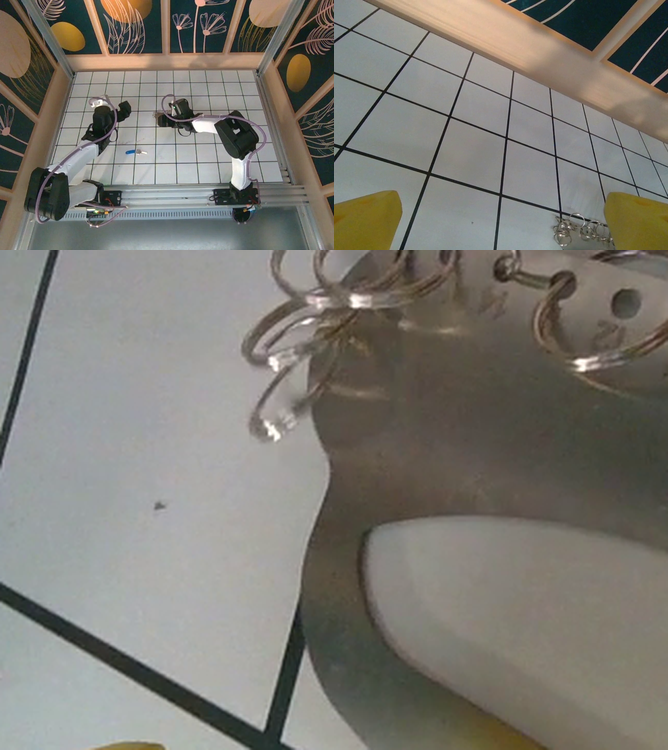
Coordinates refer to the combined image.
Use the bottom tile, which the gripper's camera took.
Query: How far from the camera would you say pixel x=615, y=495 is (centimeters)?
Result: 10.5 centimeters
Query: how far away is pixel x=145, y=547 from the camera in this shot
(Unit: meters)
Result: 0.166 meters
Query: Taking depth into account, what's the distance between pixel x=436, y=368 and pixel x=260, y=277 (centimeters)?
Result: 4.6 centimeters
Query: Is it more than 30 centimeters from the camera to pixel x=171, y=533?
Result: no
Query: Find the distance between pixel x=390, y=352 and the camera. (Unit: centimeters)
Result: 13.2 centimeters
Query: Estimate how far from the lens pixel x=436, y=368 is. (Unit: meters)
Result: 0.125 meters
